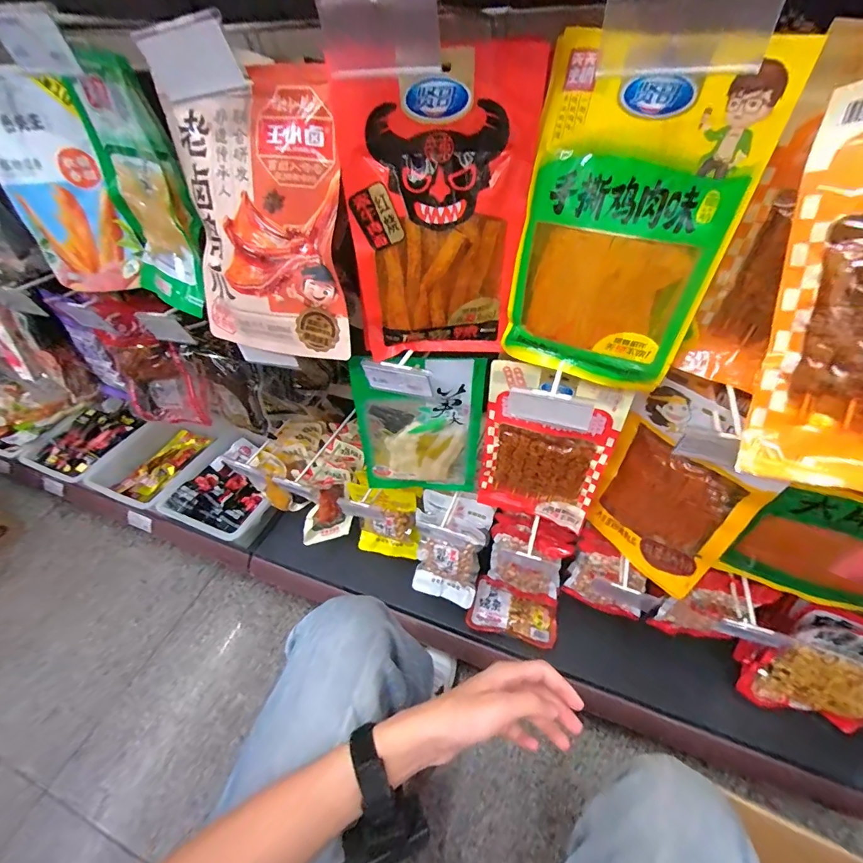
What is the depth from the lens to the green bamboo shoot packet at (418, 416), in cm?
59.2
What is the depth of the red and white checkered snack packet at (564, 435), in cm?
57.0
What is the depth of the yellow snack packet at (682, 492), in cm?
52.5
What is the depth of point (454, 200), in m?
0.379
